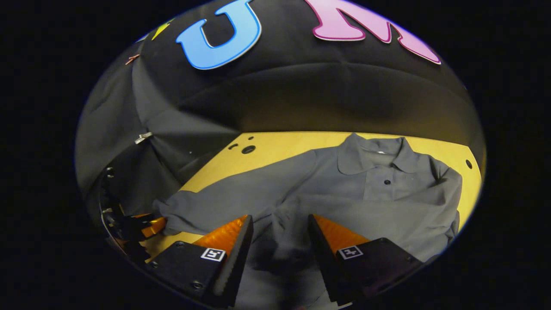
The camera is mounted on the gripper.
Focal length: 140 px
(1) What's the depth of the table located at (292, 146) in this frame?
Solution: Roughly 17.0 inches from the viewpoint.
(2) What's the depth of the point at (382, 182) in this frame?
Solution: Roughly 8.8 inches from the viewpoint.
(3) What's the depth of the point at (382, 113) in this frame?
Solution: Roughly 11.6 inches from the viewpoint.
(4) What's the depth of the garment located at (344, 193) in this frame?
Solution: Roughly 9.4 inches from the viewpoint.
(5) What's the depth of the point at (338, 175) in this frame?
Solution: Roughly 11.4 inches from the viewpoint.
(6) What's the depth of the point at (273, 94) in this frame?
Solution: Roughly 14.8 inches from the viewpoint.
